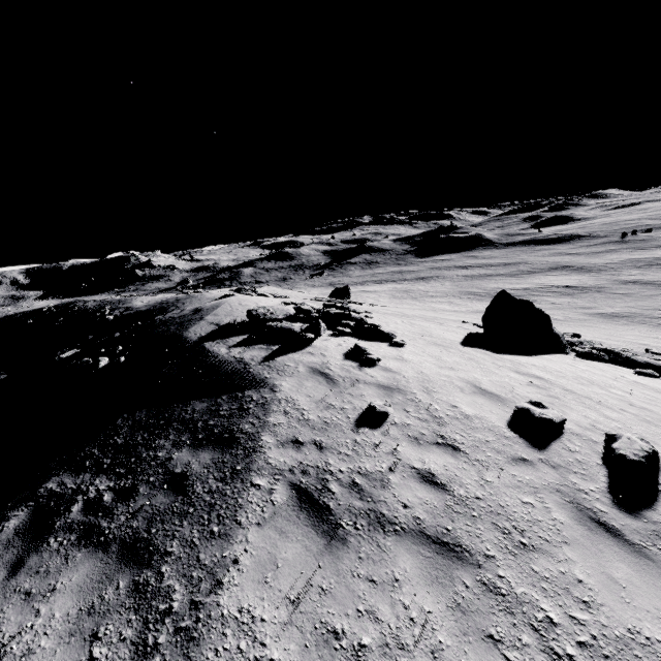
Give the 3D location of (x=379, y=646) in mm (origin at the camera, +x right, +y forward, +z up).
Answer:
(492, 3314, -3164)

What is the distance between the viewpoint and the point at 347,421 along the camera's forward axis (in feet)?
22.0

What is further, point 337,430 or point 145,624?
point 337,430

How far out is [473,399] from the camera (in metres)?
8.12

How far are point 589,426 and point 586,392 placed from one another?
235 centimetres

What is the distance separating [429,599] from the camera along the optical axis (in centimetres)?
374

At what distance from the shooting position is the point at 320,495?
4.97m

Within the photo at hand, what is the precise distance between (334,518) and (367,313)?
15469 mm

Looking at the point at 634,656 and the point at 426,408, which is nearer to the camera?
the point at 634,656

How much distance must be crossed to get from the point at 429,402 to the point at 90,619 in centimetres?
662

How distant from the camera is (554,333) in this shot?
14.7 m

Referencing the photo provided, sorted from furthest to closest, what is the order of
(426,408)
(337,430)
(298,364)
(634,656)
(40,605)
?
1. (298,364)
2. (426,408)
3. (337,430)
4. (40,605)
5. (634,656)

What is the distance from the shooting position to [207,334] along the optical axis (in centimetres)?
1145

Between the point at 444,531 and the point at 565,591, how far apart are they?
1406mm

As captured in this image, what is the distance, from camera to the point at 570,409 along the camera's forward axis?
8.14 m

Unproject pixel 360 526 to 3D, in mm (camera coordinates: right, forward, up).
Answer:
(418, 4535, -2686)

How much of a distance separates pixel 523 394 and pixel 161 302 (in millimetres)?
30174

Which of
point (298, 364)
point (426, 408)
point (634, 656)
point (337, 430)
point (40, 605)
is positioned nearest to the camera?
point (634, 656)

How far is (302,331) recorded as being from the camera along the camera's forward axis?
36.3 ft

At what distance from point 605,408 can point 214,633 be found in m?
9.74

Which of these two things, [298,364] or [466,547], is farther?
[298,364]

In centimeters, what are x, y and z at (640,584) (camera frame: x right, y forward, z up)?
(383, 407, -313)

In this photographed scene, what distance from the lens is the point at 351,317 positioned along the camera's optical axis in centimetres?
1345
